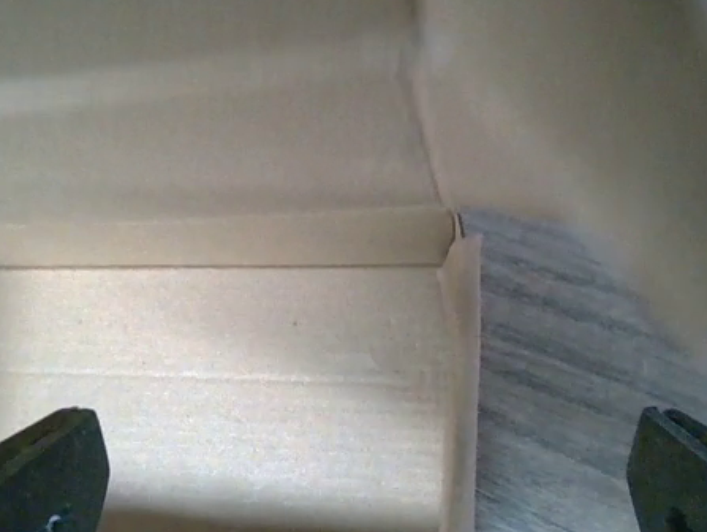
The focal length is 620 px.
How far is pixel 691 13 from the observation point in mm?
192

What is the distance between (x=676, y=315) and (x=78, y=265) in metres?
0.19

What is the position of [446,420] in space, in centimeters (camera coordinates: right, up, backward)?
(2.8, -4.6, -18.9)

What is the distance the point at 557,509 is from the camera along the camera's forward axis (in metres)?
0.18

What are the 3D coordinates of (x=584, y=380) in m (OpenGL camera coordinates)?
(0.068, -0.034, -0.184)

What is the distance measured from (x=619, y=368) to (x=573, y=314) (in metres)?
0.02

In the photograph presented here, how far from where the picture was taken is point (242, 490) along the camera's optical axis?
0.20m

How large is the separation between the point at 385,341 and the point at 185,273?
7.1cm

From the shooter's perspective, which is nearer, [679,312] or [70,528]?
[70,528]

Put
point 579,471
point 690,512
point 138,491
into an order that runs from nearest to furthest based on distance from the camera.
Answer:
point 690,512 → point 579,471 → point 138,491

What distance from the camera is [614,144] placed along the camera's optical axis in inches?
7.49

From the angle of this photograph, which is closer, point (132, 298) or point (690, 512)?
point (690, 512)

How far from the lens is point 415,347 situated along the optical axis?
0.636ft

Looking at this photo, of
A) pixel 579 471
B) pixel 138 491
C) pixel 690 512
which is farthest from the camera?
pixel 138 491

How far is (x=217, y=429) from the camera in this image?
0.661 feet

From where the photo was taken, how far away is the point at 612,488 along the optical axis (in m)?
0.18

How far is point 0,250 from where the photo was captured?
0.20 m

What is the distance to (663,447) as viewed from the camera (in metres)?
0.09

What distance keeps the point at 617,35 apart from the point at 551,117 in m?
0.04

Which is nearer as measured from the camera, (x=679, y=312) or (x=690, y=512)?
(x=690, y=512)

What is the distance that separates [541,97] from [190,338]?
13.9 centimetres

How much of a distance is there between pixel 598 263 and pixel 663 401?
43 millimetres

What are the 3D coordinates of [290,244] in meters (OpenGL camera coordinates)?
(-0.018, 0.006, -0.173)
